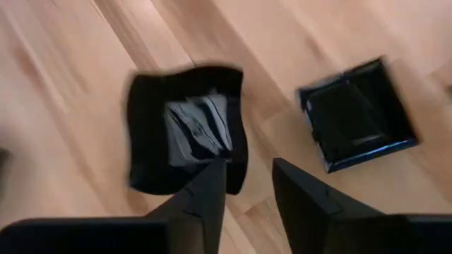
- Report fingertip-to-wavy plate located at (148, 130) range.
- 9.2cm
